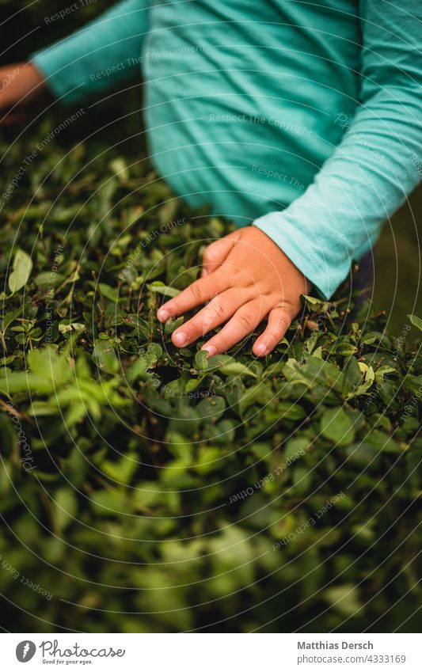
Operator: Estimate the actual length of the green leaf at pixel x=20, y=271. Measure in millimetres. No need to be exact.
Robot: ~35 mm
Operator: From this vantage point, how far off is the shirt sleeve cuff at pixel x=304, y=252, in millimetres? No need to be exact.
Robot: ~461 mm
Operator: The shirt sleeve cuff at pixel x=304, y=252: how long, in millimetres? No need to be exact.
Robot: ~84 mm
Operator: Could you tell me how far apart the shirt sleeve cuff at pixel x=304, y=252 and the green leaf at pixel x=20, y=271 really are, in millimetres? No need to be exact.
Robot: ~234 mm
